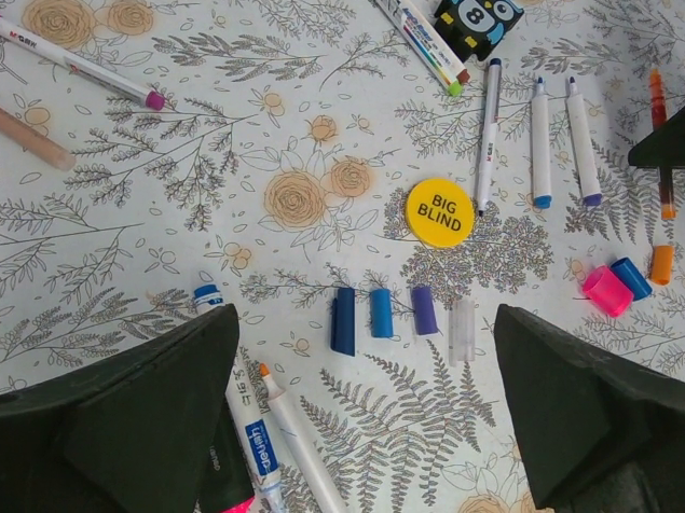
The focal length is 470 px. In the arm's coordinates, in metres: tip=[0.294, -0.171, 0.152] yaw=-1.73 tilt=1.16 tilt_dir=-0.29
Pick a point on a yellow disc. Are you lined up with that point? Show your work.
Yellow disc: pixel (439, 205)
Where the gripper would land if lowered straight down: (301, 350)
Offset right in the image ≈ 0.090 m
Offset up in the image ≈ 0.100 m
Image right, in the arm's axes = (cos(yaw), sin(yaw)) = (cos(-1.73), sin(-1.73)) = (-0.159, -0.987)
Image up, in the arm's axes = (-sin(yaw), cos(yaw)) = (0.987, -0.159)
Move = offset right × image right + offset up × image up = 0.090 × (-0.159, -0.987) + 0.100 × (0.987, -0.159) = (0.084, -0.105) m
New position = tip + move = (0.294, -0.171) + (0.084, -0.105) = (0.378, -0.276) m
Distance to move = √(0.084² + (-0.105)²) = 0.134 m
Lined up (within 0.02 m)? 0.134 ≥ 0.02, so no
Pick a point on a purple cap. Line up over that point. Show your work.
Purple cap: pixel (423, 303)
Where the gripper would land if lowered straight down: (301, 350)
Offset right in the image ≈ 0.076 m
Offset up in the image ≈ 0.030 m
Image right, in the arm's axes = (cos(yaw), sin(yaw)) = (cos(-1.73), sin(-1.73)) = (-0.159, -0.987)
Image up, in the arm's axes = (-sin(yaw), cos(yaw)) = (0.987, -0.159)
Move = offset right × image right + offset up × image up = 0.076 × (-0.159, -0.987) + 0.030 × (0.987, -0.159) = (0.018, -0.080) m
New position = tip + move = (0.294, -0.171) + (0.018, -0.080) = (0.312, -0.251) m
Distance to move = √(0.018² + (-0.080)²) = 0.082 m
Lined up already (within 0.02 m)? 0.082 ≥ 0.02, so no
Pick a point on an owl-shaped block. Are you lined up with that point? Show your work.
Owl-shaped block: pixel (477, 17)
Where the gripper would land if lowered straight down: (301, 350)
Offset right in the image ≈ 0.121 m
Offset up in the image ≈ 0.251 m
Image right, in the arm's axes = (cos(yaw), sin(yaw)) = (cos(-1.73), sin(-1.73)) = (-0.159, -0.987)
Image up, in the arm's axes = (-sin(yaw), cos(yaw)) = (0.987, -0.159)
Move = offset right × image right + offset up × image up = 0.121 × (-0.159, -0.987) + 0.251 × (0.987, -0.159) = (0.228, -0.159) m
New position = tip + move = (0.294, -0.171) + (0.228, -0.159) = (0.522, -0.330) m
Distance to move = √(0.228² + (-0.159)²) = 0.278 m
Lined up (within 0.02 m)? 0.278 ≥ 0.02, so no
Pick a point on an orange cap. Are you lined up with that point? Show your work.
Orange cap: pixel (661, 265)
Where the gripper would land if lowered straight down: (301, 350)
Offset right in the image ≈ 0.276 m
Offset up in the image ≈ 0.070 m
Image right, in the arm's axes = (cos(yaw), sin(yaw)) = (cos(-1.73), sin(-1.73)) = (-0.159, -0.987)
Image up, in the arm's axes = (-sin(yaw), cos(yaw)) = (0.987, -0.159)
Move = offset right × image right + offset up × image up = 0.276 × (-0.159, -0.987) + 0.070 × (0.987, -0.159) = (0.025, -0.284) m
New position = tip + move = (0.294, -0.171) + (0.025, -0.284) = (0.319, -0.455) m
Distance to move = √(0.025² + (-0.284)²) = 0.285 m
Lined up (within 0.02 m)? 0.285 ≥ 0.02, so no
